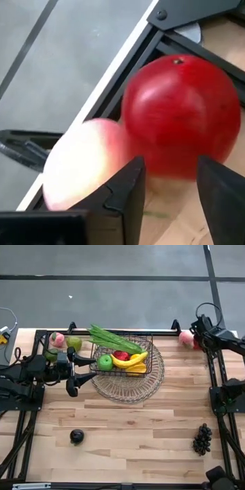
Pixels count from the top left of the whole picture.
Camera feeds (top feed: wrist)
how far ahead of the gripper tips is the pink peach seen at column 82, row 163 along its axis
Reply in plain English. The fingertips would draw even with the pink peach seen at column 82, row 163 after a forward move of 3.4 centimeters.
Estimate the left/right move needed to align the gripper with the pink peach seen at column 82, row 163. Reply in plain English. The lateral move that lines the hand up with the pink peach seen at column 82, row 163 is 5.7 centimeters to the left.
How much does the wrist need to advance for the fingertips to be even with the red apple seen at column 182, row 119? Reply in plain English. For the fingertips to be even with the red apple seen at column 182, row 119, the arm must advance 2.0 centimeters.
